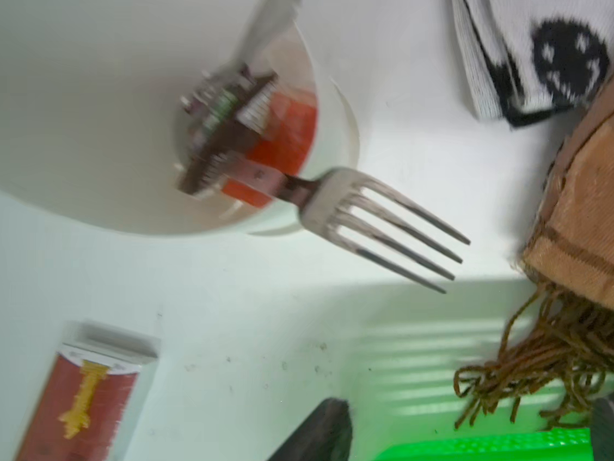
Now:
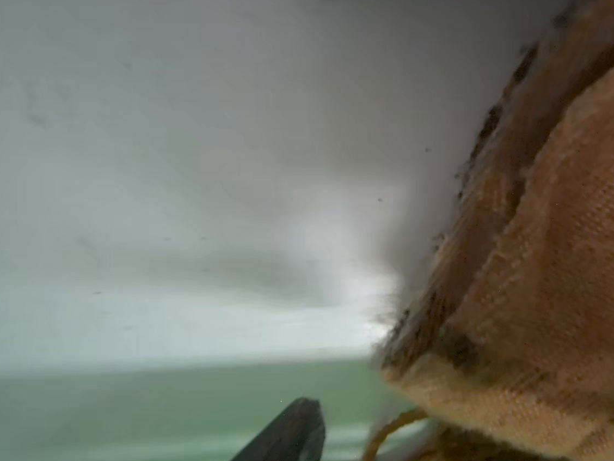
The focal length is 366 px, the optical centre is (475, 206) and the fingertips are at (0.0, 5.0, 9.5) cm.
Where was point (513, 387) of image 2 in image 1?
[572, 254]
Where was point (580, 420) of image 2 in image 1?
[600, 271]
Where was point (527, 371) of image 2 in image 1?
[576, 247]
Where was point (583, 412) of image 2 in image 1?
[600, 267]
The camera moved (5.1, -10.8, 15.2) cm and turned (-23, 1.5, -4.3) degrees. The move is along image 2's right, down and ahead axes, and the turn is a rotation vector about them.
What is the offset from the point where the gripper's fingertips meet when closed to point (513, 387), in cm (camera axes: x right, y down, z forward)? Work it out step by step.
In image 1: (572, 254)
Lens distortion: small
Corrected for the turn = (572, 254) rotated by (23, -1.5, 4.3) degrees = (566, 112)
Parallax in y = 112 − 387 = -275 px
Pixels from centre = 112 − 206 = -94 px
Depth = (focal length × move down − pixels from centre × move ahead) ÷ parallax = (366 × (-10.8) − (-94) × 15.2) ÷ (-275) = (-3952.8 − (-1428.8)) ÷ (-275) = -2524 ÷ (-275) = 9.2 cm
Right of the camera ≈ 0.9 cm
Down from the camera ≈ 4.2 cm
Offset = (right, down, depth) − fingertips = (0.9, 4.2, 9.2) − (0.0, 5.0, 9.5) = (0.9, -0.8, -0.3) cm
Between the fingers? yes
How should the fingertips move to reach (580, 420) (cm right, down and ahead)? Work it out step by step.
In image 1: (600, 271)
Lens distortion: small
Corrected for the turn = (600, 271) rotated by (23, -1.5, 4.3) degrees = (590, 131)
Parallax in y = 131 − 420 = -289 px
Pixels from centre = 131 − 206 = -75 px
Depth = (focal length × move down − pixels from centre × move ahead) ÷ parallax = (366 × (-10.8) − (-75) × 15.2) ÷ (-289) = (-3952.8 − (-1140)) ÷ (-289) = -2812.8 ÷ (-289) = 9.7 cm
Right of the camera ≈ 2.8 cm
Down from the camera ≈ 5.3 cm
Offset = (right, down, depth) − fingertips = (2.8, 5.3, 9.7) − (0.0, 5.0, 9.5) = (2.8, 0.3, 0.2) cm
Between the fingers? maybe
